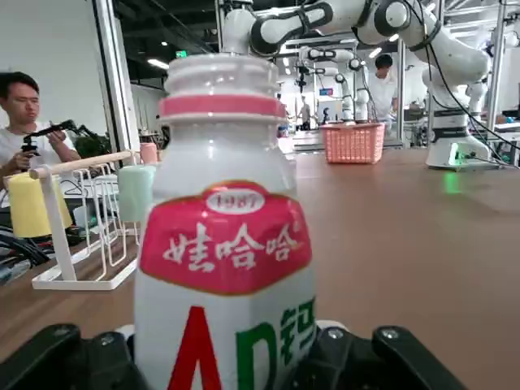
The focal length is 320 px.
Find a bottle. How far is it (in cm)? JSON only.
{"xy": [223, 301], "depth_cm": 8.2}
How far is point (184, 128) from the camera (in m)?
0.09
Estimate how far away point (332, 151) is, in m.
1.45
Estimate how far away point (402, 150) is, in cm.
173.1
